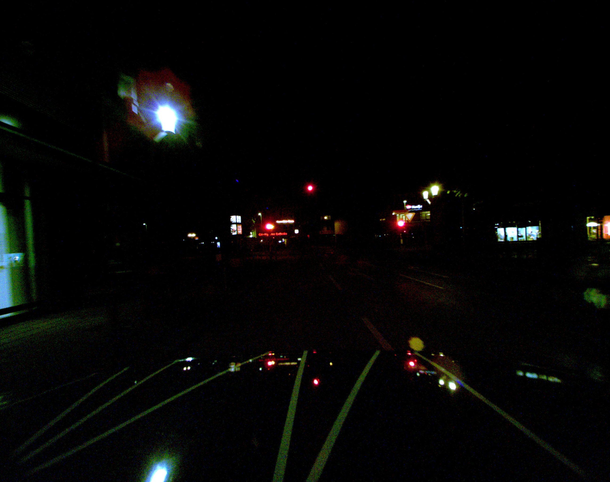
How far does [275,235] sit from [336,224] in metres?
18.5

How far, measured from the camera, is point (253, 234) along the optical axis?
52410 millimetres

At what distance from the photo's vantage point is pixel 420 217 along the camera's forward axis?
40.4 metres

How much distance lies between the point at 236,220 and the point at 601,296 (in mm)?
26595

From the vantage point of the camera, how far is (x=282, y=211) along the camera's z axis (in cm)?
5410

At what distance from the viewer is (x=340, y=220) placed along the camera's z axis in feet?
195

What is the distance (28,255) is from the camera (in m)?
4.92

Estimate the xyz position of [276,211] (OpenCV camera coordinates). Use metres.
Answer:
(-7.39, -8.01, 53.68)

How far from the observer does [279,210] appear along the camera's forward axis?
53934 millimetres

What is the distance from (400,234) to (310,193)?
36536 millimetres

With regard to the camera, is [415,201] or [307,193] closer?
[307,193]

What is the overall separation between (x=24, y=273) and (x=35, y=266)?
0.23 m

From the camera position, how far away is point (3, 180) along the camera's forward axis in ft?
15.3

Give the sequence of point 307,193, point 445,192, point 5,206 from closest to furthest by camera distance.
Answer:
point 5,206, point 307,193, point 445,192

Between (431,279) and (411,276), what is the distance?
1098 mm

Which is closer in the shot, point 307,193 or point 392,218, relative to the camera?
point 307,193

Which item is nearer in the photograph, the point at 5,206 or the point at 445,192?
the point at 5,206

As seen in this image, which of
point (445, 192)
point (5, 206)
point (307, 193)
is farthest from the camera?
point (445, 192)

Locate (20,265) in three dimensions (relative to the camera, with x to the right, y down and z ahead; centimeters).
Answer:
(-632, 48, 474)

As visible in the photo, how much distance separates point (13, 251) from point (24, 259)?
0.25 meters

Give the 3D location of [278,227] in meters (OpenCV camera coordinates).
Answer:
(-6.99, -3.90, 53.85)

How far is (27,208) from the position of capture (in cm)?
492

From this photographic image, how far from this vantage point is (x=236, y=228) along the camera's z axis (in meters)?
26.2
